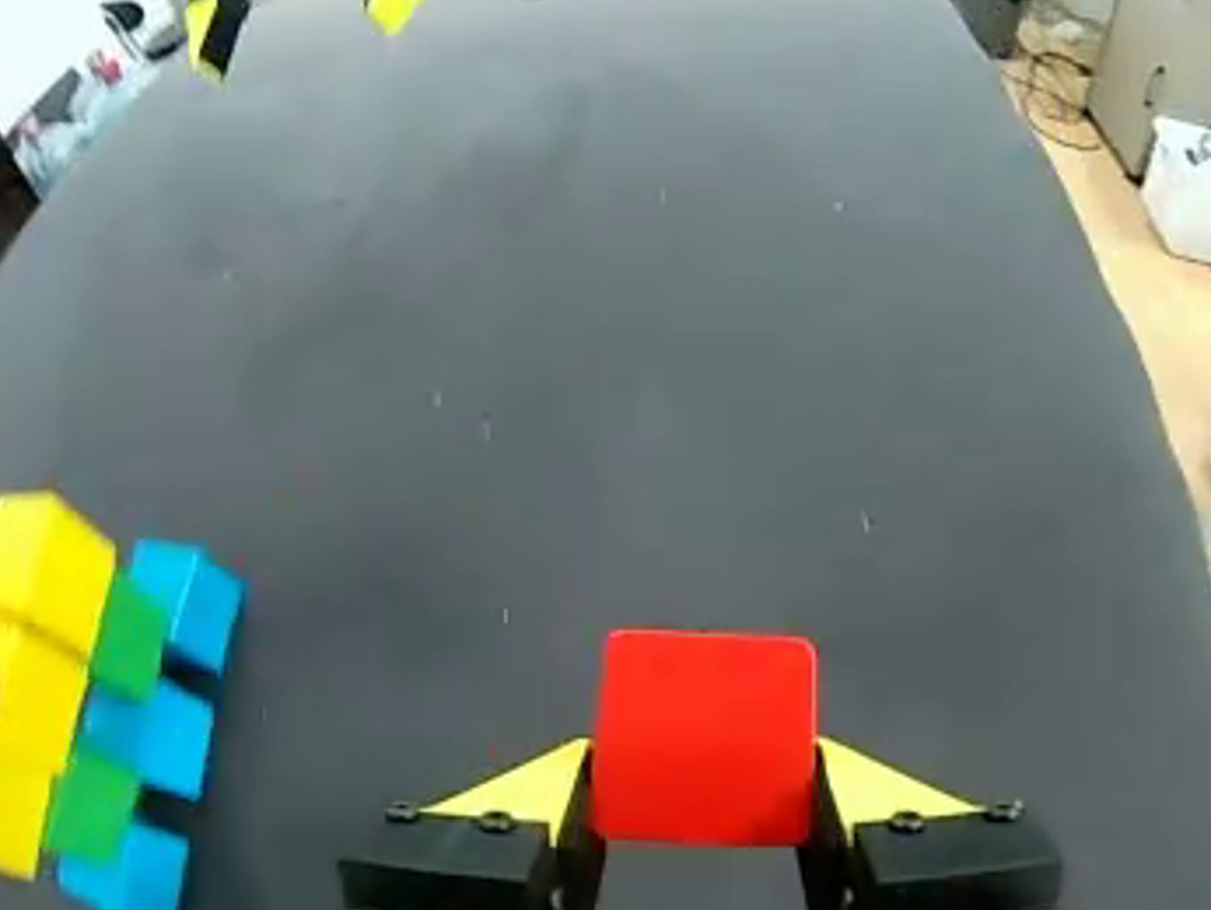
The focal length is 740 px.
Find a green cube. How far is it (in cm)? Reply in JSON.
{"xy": [131, 638], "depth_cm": 15.6}
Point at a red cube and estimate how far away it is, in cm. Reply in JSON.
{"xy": [708, 719], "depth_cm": 9.6}
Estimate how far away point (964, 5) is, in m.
1.792
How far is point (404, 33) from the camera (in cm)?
43.2
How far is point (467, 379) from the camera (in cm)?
26.0
